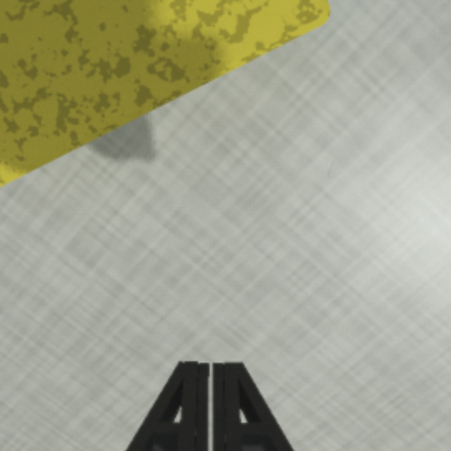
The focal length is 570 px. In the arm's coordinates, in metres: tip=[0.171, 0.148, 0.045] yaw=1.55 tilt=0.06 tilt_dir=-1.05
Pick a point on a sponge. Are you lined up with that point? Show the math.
Sponge: at (65, 7)
Where the gripper would land: (223, 238)
Gap right in the picture ≈ -0.035 m
Gap up in the picture ≈ 0.070 m
Picture right, in the arm's axes = (cos(yaw), sin(yaw)) = (cos(1.55), sin(1.55)) = (0.021, 1.000)
Picture up, in the arm's axes = (-sin(yaw), cos(yaw)) = (-1.000, 0.021)
Move = gap right * picture right + gap up * picture up = -0.035 * (0.021, 1.000) + 0.070 * (-1.000, 0.021) = (-0.071, -0.034) m
Target = tip + move = (0.171, 0.148) + (-0.071, -0.034) = (0.100, 0.114) m
Distance to move = sqrt((-0.071)^2 + (-0.034)^2) = 0.079 m
Lined up (within 0.02 m)? 0.079 >= 0.02, so no
